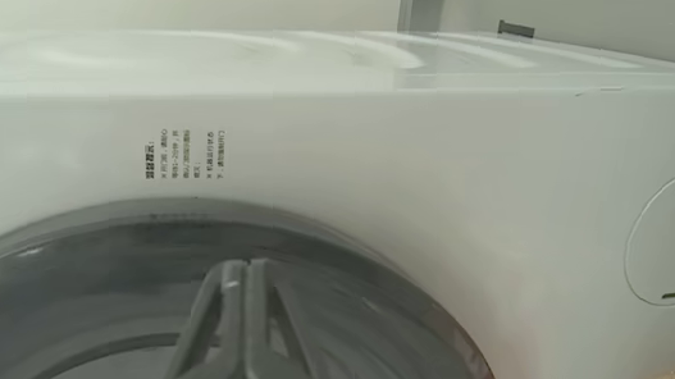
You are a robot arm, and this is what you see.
Operator: Are the camera and the spot at pixel (156, 109) more than 50 centimeters apart?
Robot: No
Operator: distance from camera to the spot at pixel (618, 275)?
Robot: ~48.9 centimeters
Operator: Depth of the spot at pixel (669, 146) from the viewer?
Robot: ~47.1 centimeters
Operator: Camera-to-spot at pixel (423, 97) range?
Robot: ~40.8 centimeters
Operator: In this picture, how far from the camera is the spot at pixel (391, 133)?
Robot: ~40.8 centimeters
